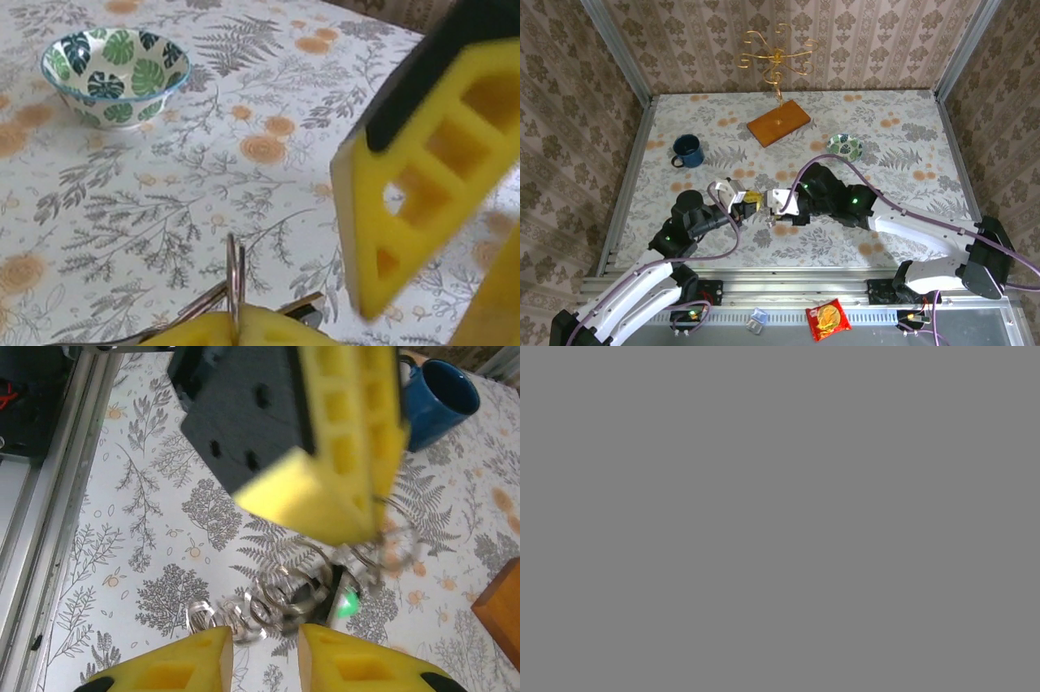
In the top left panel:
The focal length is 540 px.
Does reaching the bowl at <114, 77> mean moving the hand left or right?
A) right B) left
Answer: B)
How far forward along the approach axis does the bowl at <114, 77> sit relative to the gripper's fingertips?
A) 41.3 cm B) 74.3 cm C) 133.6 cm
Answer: A)
